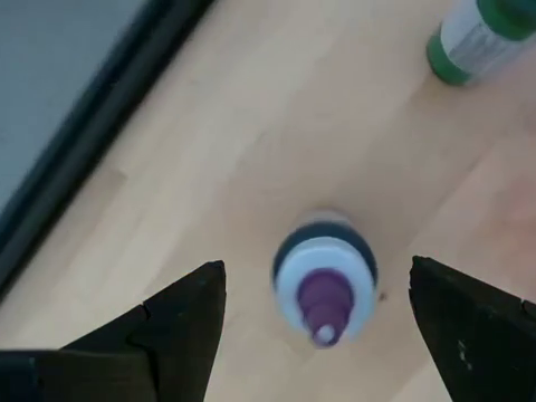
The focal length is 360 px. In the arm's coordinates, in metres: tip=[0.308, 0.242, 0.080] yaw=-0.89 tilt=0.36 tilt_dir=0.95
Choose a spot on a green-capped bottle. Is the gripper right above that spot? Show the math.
Green-capped bottle: at (490, 28)
Spot straight below the gripper: (315, 262)
Gap right in the picture ≈ 0.063 m
Gap up in the picture ≈ 0.083 m
Picture right, in the arm's axes = (cos(yaw), sin(yaw)) = (cos(-0.89), sin(-0.89)) = (0.629, -0.777)
Picture up, in the arm's axes = (-sin(yaw), cos(yaw)) = (0.777, 0.629)
Move = gap right * picture right + gap up * picture up = 0.063 * (0.629, -0.777) + 0.083 * (0.777, 0.629) = (0.104, 0.003) m
New position = tip + move = (0.308, 0.242) + (0.104, 0.003) = (0.412, 0.245) m
Distance to move = sqrt(0.104^2 + 0.003^2) = 0.104 m
Lined up (within 0.02 m)? 0.104 >= 0.02, so no
